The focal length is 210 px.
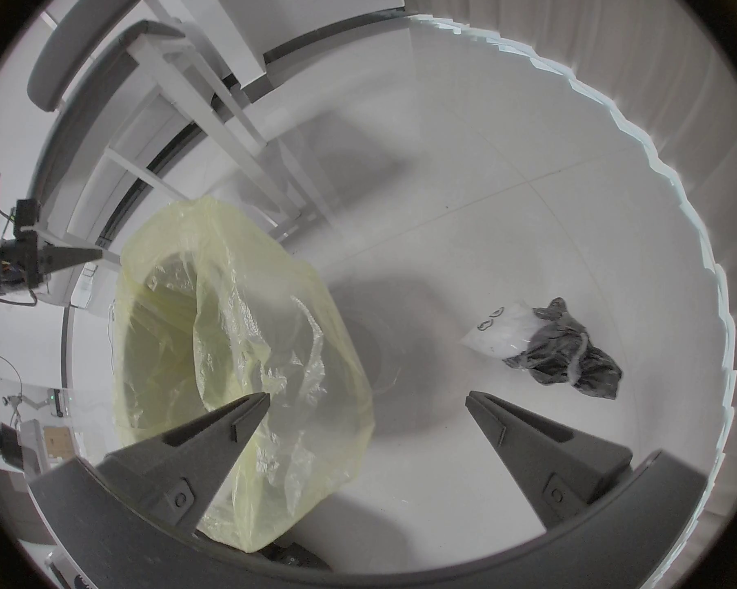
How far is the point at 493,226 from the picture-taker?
33.1cm

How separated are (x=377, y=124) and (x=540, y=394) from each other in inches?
26.55

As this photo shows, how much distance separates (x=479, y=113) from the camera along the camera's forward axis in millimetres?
403

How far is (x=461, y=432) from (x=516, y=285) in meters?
0.244

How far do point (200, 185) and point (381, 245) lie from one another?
75.2 cm

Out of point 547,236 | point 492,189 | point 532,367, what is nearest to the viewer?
point 532,367

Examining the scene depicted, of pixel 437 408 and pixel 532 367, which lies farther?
pixel 437 408

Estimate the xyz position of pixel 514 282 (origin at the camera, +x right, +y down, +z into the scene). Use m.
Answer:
(0.237, -0.019, 0.302)

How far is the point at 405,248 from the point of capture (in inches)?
14.10

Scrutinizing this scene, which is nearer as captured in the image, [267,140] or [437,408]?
[437,408]

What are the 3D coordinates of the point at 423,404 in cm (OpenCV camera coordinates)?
(8.3, 16.5, 29.2)

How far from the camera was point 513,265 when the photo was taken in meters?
0.308

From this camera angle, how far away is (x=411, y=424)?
28.8 cm

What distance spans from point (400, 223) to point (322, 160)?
0.279 m

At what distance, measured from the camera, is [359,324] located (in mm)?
344

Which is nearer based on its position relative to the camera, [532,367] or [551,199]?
[532,367]

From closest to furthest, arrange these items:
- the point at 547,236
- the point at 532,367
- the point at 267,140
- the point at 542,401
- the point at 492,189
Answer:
the point at 532,367 < the point at 542,401 < the point at 547,236 < the point at 492,189 < the point at 267,140

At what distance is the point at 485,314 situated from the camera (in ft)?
0.993

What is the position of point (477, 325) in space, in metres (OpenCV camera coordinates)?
(0.167, 0.047, 0.301)

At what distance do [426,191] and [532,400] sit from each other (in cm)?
40.6

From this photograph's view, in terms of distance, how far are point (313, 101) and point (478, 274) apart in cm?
78.2

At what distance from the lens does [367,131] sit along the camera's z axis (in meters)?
0.458

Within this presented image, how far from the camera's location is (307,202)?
0.435m
